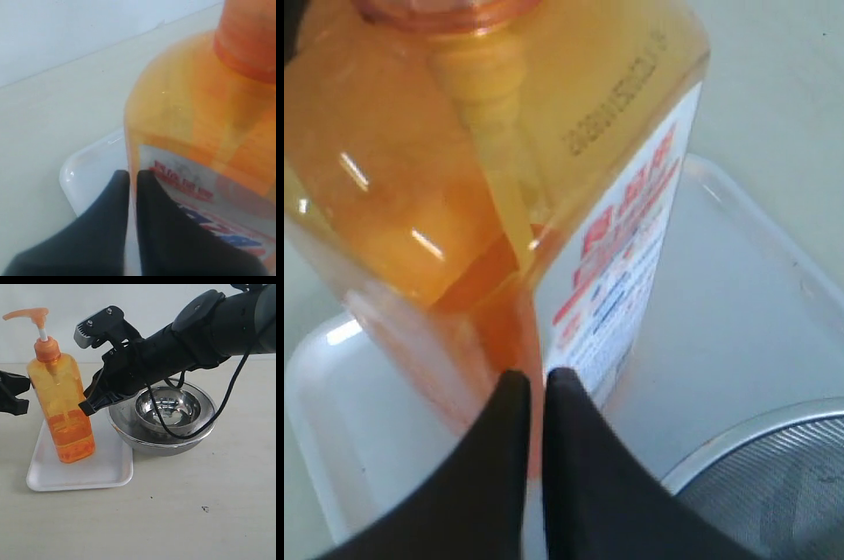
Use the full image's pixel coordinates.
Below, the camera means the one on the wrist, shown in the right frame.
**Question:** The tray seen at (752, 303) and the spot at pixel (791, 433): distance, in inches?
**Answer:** About 4.7 inches.

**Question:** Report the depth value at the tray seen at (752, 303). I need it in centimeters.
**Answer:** About 30.3 centimeters.

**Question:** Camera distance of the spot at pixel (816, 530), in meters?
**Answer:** About 0.238 meters.

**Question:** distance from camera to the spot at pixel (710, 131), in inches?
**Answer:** About 14.3 inches.

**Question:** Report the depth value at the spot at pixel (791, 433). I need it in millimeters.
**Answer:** About 193 millimeters.

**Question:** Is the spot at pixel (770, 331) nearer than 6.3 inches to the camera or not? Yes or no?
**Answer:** No.

